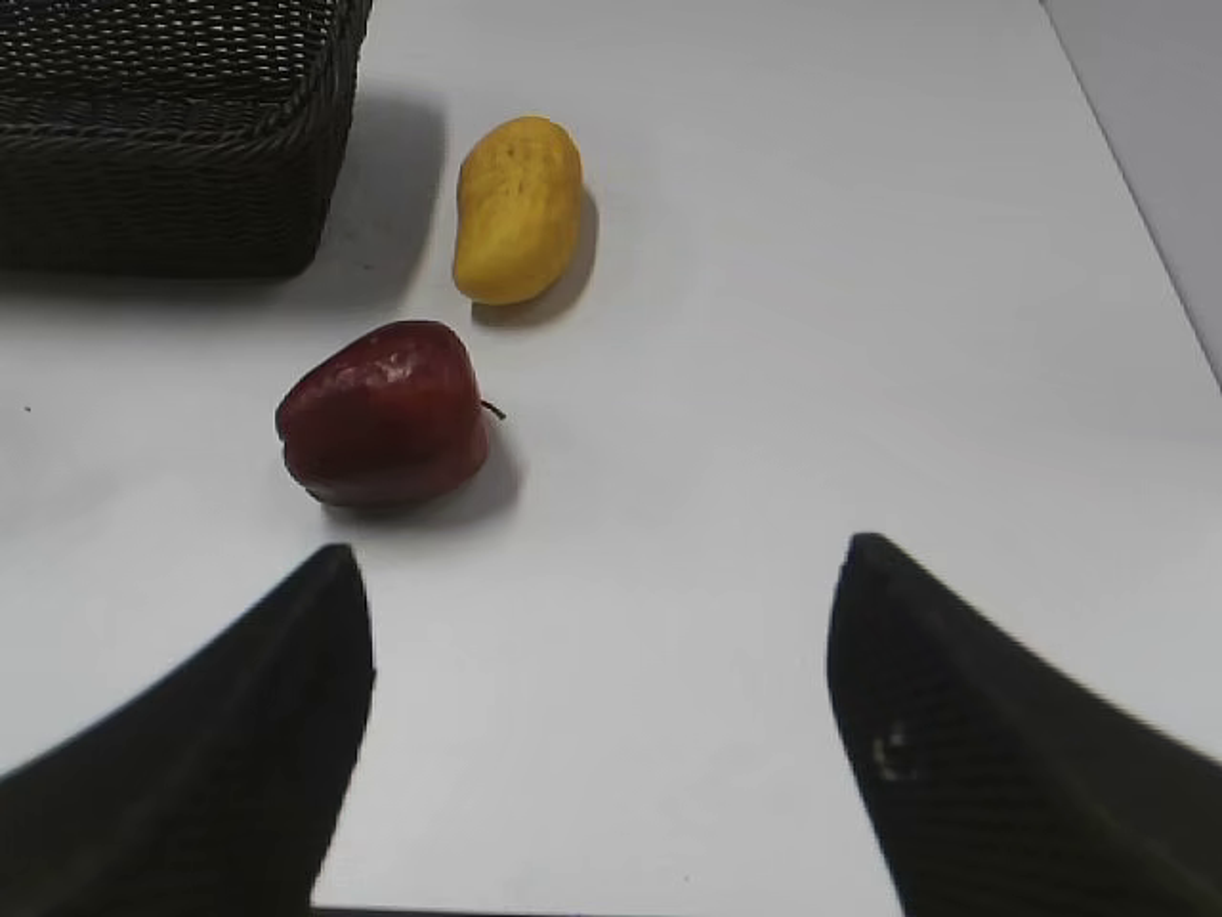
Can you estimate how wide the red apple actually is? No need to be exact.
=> My estimate is 76 millimeters.
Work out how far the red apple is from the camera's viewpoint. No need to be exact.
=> The red apple sits about 348 millimeters away.
